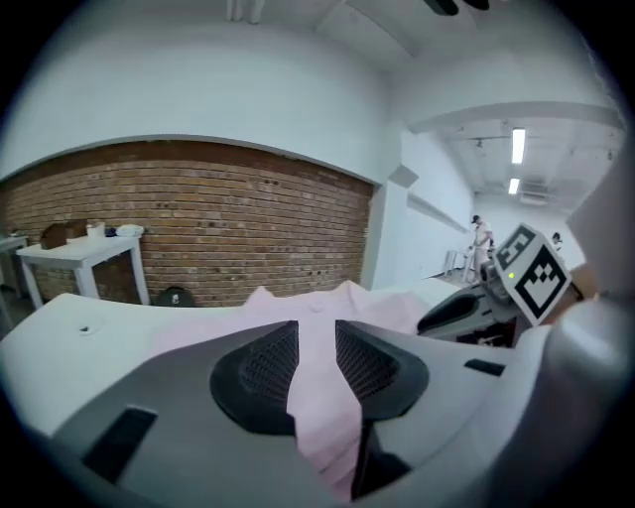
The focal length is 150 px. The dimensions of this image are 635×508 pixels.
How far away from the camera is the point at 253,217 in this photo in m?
1.080

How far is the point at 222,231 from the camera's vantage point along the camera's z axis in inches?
39.06

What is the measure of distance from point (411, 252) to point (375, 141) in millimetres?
1781

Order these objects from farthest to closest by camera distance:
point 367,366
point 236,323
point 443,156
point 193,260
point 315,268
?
1. point 443,156
2. point 315,268
3. point 193,260
4. point 236,323
5. point 367,366

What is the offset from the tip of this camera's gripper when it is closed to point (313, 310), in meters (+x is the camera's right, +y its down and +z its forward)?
(-0.017, 0.065, 0.172)

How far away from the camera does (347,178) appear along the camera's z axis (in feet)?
4.589

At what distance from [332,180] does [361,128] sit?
622 mm

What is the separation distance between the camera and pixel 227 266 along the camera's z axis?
1056 millimetres

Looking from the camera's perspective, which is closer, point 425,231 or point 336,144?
point 336,144

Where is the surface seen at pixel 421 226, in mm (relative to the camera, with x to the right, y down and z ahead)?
(1783, -400, 2274)

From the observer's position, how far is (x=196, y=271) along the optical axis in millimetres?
947

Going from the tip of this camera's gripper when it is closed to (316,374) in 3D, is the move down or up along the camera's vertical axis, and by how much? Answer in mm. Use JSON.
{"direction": "down", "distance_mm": 91}

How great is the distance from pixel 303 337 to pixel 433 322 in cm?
18.9

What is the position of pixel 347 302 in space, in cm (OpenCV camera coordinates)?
(6.8, 11.9, 32.7)

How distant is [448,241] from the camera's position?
125.52 inches

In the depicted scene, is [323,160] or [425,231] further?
[425,231]

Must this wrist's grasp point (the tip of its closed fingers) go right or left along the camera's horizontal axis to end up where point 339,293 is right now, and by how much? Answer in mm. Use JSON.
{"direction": "right", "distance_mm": 45}

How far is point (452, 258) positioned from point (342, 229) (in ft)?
13.708

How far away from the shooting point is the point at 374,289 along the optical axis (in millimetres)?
1636

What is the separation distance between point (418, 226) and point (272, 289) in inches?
94.47

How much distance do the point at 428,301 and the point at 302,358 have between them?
1.237 ft

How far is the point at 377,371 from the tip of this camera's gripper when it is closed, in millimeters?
56

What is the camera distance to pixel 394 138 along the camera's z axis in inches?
49.30

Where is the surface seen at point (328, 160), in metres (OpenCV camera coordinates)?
(0.092, -0.742, 1.130)

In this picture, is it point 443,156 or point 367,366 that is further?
point 443,156

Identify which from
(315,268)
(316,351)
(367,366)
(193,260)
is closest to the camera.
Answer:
(367,366)

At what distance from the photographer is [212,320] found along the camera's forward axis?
198 millimetres
